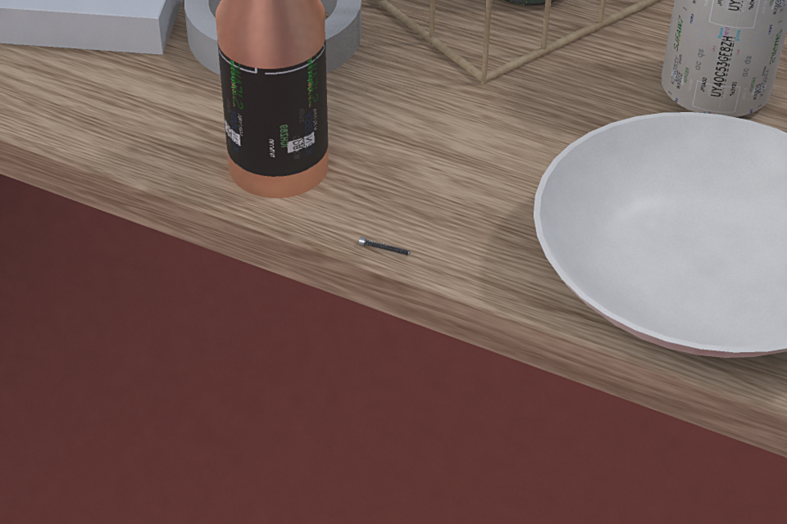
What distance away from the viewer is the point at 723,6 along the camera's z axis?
0.753 meters

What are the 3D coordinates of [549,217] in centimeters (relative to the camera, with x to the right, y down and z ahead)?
(7.6, -2.2, 70.4)

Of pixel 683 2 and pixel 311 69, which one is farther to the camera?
pixel 683 2

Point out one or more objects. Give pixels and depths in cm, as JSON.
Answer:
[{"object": "bolt", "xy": [381, 246], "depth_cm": 72.6}]

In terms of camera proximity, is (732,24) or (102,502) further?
(102,502)

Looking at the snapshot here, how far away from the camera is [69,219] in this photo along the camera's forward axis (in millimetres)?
1754

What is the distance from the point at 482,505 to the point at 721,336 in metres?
0.801

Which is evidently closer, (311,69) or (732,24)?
(311,69)

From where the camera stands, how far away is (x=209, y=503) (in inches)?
57.11

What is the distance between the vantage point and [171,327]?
1626 mm

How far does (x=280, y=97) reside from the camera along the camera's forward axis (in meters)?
0.711

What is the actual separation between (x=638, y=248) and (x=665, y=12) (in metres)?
0.221

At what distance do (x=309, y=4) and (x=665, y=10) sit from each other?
11.22 inches

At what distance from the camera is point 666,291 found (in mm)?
704

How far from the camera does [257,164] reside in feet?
2.434

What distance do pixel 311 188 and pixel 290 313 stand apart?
0.891 metres

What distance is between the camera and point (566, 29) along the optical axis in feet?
2.855

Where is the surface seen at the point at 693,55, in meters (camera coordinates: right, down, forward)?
(0.163, -0.113, 0.782)
